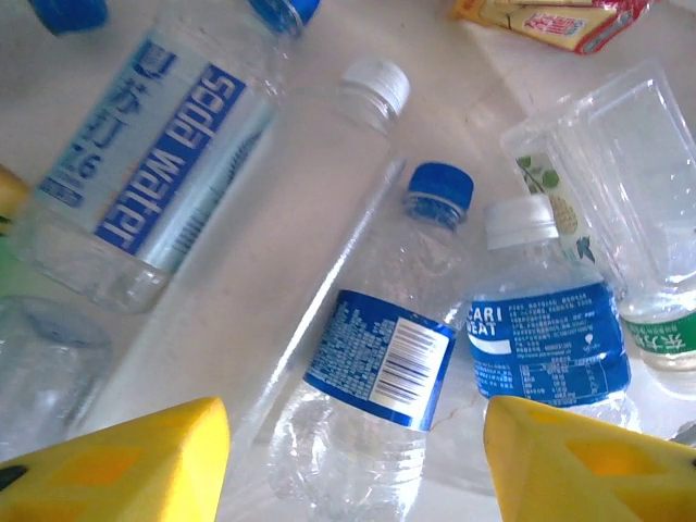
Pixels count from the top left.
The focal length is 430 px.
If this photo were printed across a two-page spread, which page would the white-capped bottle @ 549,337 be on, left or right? Right.
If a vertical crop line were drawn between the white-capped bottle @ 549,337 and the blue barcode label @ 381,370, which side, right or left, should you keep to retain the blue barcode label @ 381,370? Left.
